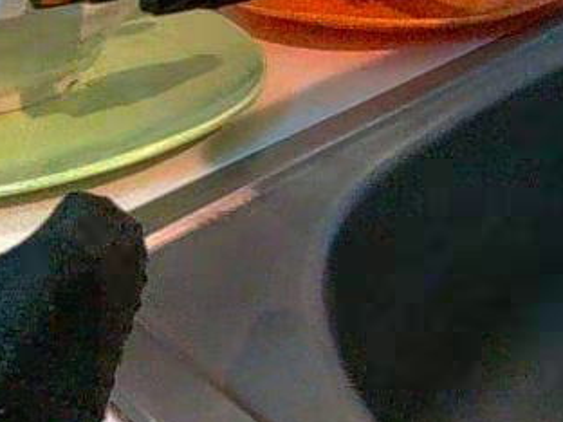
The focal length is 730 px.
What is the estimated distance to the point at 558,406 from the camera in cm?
36.6

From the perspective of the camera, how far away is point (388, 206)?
0.882 feet

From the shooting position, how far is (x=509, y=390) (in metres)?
0.36

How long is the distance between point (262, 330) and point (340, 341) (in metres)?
0.03

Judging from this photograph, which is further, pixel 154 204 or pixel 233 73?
pixel 233 73

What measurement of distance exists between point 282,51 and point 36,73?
0.406 feet

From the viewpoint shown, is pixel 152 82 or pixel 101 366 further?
pixel 152 82

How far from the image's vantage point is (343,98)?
310 millimetres

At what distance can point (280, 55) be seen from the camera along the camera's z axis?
352mm

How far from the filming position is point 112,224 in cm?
9.6

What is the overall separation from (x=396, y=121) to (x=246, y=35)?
9.9 cm

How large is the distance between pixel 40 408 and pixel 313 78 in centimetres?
26.9

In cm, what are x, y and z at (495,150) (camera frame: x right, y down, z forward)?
(9.4, -2.7, 31.2)

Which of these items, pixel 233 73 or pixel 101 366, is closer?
pixel 101 366

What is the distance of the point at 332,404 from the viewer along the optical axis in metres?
0.17

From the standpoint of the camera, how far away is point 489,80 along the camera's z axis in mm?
315

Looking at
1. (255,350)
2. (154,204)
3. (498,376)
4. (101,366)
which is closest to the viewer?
(101,366)

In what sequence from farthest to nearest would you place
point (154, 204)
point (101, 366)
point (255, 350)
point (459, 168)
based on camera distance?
1. point (459, 168)
2. point (154, 204)
3. point (255, 350)
4. point (101, 366)

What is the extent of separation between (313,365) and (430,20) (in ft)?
0.68

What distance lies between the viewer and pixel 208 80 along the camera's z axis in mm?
311

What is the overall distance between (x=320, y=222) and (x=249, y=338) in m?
0.06

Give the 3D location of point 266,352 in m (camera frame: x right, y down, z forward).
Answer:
(-0.004, 0.036, 0.187)

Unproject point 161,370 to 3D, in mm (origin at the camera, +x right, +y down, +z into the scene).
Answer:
(-30, 39, 184)
